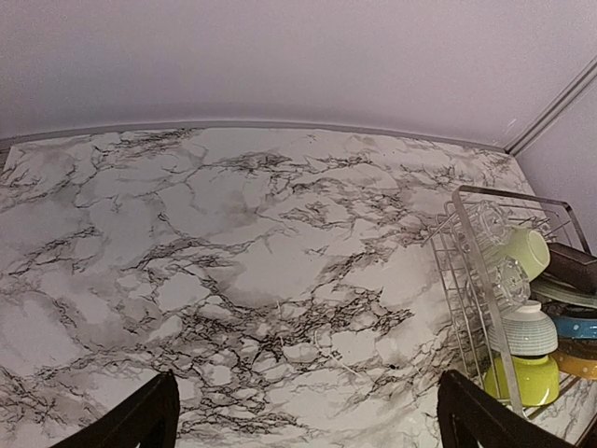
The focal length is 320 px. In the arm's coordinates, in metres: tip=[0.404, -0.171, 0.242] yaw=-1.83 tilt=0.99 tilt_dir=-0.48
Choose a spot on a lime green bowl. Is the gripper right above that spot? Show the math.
Lime green bowl: at (537, 375)
Where the gripper would land: (235, 397)
Error right in the picture ~ 0.331 m
Error up in the picture ~ -0.011 m (as if seen from straight overhead; perspective puts the point's pixel above the landing spot)
Picture right, in the arm's axes = (cos(yaw), sin(yaw)) = (cos(-1.83), sin(-1.83)) = (-0.256, -0.967)
Picture up, in the arm's axes = (-sin(yaw), cos(yaw)) = (0.967, -0.256)
Move = error right * picture right + error up * picture up = 0.331 * (-0.256, -0.967) + (-0.011) * (0.967, -0.256) = (-0.095, -0.317) m
Target = tip + move = (0.404, -0.171) + (-0.095, -0.317) = (0.309, -0.488) m
Distance to move = sqrt((-0.095)**2 + (-0.317)**2) = 0.331 m
Lined up (within 0.02 m)? 0.331 >= 0.02, so no
